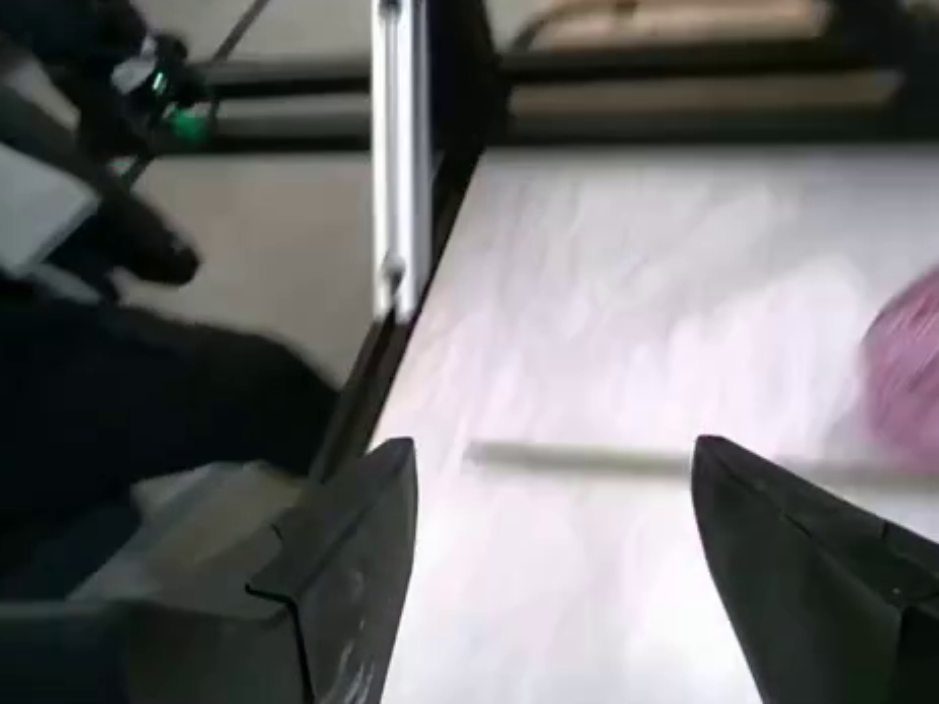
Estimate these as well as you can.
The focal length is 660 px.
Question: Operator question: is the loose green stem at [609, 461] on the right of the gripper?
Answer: Yes.

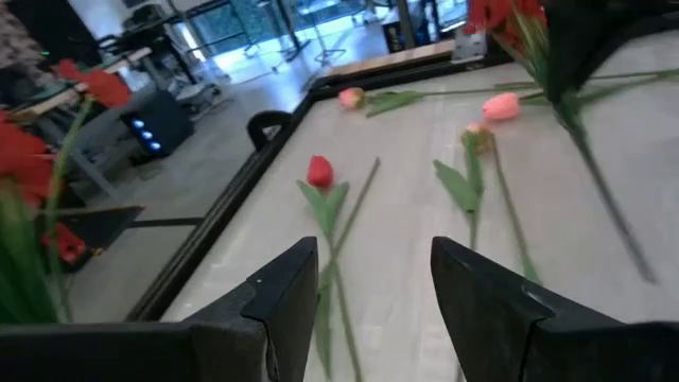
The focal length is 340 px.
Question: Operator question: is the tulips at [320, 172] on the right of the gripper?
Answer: No.

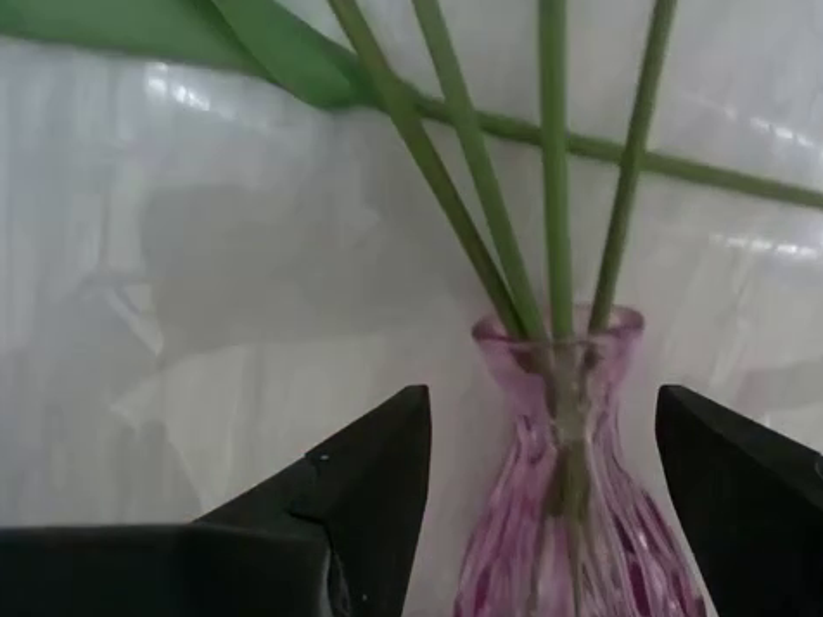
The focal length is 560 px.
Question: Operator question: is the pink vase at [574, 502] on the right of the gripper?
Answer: Yes.

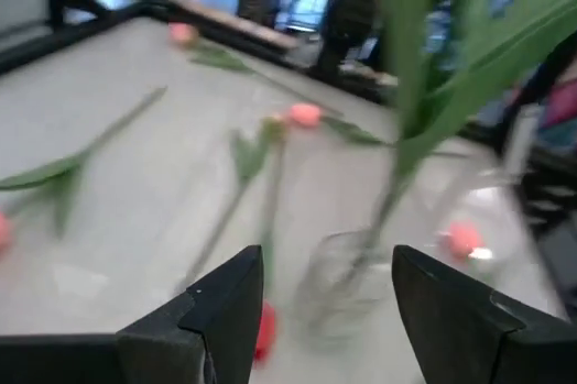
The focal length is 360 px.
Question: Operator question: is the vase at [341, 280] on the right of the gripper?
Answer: Yes.

